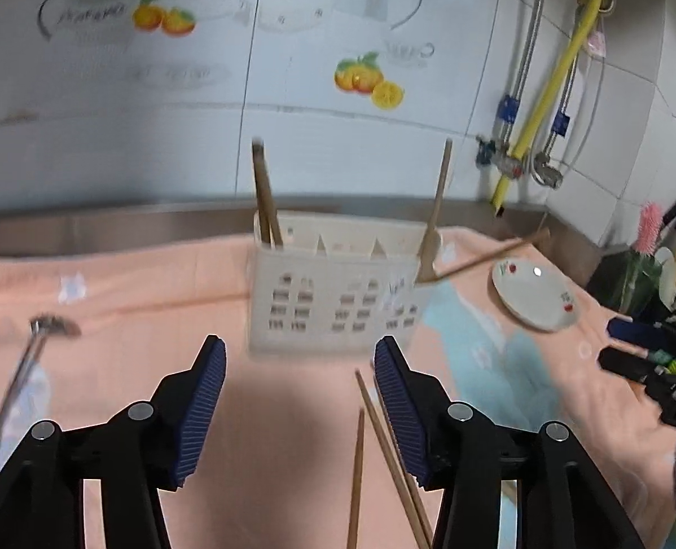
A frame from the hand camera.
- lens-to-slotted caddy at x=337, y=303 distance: 326 millimetres
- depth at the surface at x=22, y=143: 238 millimetres
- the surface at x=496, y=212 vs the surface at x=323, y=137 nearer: the surface at x=323, y=137
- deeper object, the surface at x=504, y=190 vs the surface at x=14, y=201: the surface at x=504, y=190
